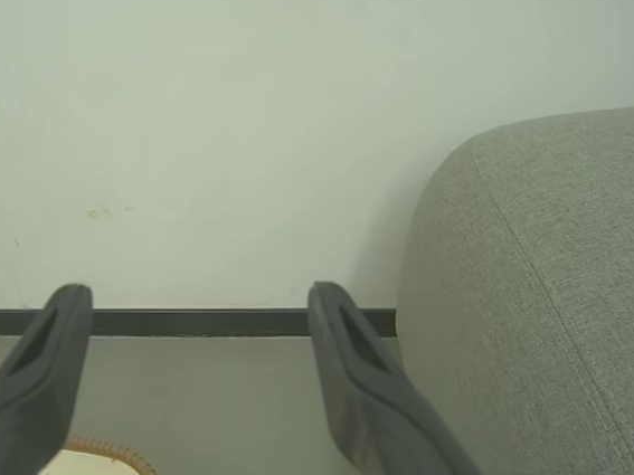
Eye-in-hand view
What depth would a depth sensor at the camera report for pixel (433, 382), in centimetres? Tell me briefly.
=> The camera is separated from pixel (433, 382) by 45.2 centimetres.
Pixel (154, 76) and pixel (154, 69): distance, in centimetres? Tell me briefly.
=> Between pixel (154, 76) and pixel (154, 69), the distance is 0.7 centimetres.
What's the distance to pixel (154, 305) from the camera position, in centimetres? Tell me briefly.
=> Looking through the camera, pixel (154, 305) is about 73.5 centimetres away.
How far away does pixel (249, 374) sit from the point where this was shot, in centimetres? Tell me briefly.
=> The distance from the camera to pixel (249, 374) is 70.1 centimetres.
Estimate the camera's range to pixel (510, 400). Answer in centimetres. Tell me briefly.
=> The scene depth at pixel (510, 400) is 32.0 centimetres.
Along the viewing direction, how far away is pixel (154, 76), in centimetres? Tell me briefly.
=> From the lens, pixel (154, 76) is about 56.7 centimetres away.
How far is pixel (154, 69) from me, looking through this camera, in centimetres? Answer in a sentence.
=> In this image, the depth of pixel (154, 69) is roughly 56.3 centimetres.
